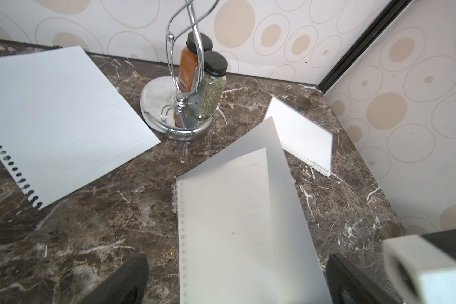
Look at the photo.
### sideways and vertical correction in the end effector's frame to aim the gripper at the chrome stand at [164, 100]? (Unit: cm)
14.0 centimetres left, then 2.9 centimetres up.

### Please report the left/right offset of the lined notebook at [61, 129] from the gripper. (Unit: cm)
26.6 centimetres left.

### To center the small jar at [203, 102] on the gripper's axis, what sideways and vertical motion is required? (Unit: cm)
5.8 centimetres left, then 2.9 centimetres up.

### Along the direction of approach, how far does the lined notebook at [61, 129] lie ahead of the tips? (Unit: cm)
Approximately 20.4 centimetres.

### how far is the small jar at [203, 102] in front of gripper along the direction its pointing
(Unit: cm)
Approximately 27.1 centimetres.

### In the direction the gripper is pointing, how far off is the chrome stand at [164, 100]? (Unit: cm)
Approximately 30.1 centimetres.

